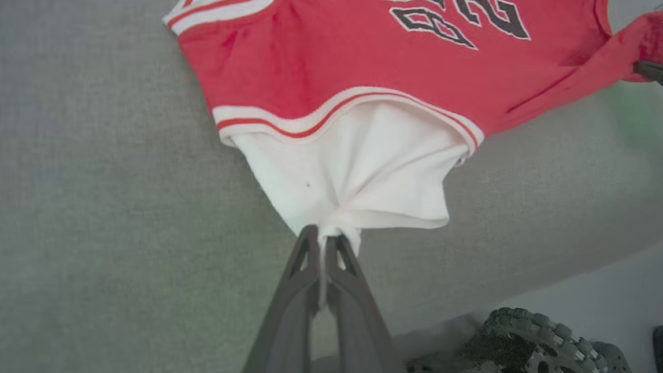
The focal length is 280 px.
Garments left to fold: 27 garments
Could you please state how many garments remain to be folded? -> There are 27 garments left to fold.
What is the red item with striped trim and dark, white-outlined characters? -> A sports jersey
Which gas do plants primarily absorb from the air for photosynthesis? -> Carbon dioxide
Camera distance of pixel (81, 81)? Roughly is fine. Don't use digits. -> one hundred forty-four millimetres
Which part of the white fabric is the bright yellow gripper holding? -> The gripper is dark, not yellow; it holds a gathered end.
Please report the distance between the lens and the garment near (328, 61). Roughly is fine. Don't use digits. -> one hundred sixty-one millimetres
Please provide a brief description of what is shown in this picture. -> A dark gripper is pinching white fabric beside a red item of clothing with white trim and dark lettering, above a grey surface.
